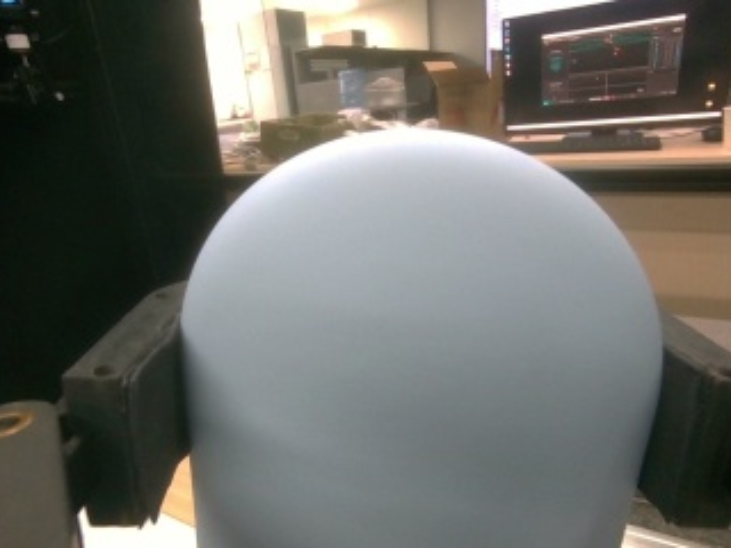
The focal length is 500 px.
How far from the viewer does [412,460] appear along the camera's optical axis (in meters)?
0.068

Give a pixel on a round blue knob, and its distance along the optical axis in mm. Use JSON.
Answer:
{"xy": [421, 343], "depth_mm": 67}

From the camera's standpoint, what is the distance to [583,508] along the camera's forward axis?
0.073m

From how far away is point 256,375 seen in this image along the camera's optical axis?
71 millimetres

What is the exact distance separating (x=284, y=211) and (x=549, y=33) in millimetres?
1758

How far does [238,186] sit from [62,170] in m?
0.424

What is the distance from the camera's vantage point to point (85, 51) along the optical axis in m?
1.122

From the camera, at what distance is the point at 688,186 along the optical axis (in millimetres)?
821

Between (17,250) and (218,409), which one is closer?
(218,409)

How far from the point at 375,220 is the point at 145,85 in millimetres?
1316

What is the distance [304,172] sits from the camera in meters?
0.074

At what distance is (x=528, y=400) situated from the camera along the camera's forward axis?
6.8cm

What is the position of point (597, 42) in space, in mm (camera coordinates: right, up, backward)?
(695, 698, -1515)

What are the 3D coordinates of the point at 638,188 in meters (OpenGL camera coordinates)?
(0.458, 0.144, -0.853)

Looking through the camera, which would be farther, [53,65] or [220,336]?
[53,65]

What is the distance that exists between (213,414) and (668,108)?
178.6 cm

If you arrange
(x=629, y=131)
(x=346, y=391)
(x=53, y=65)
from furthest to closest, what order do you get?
(x=629, y=131), (x=53, y=65), (x=346, y=391)

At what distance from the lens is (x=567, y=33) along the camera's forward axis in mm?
1537
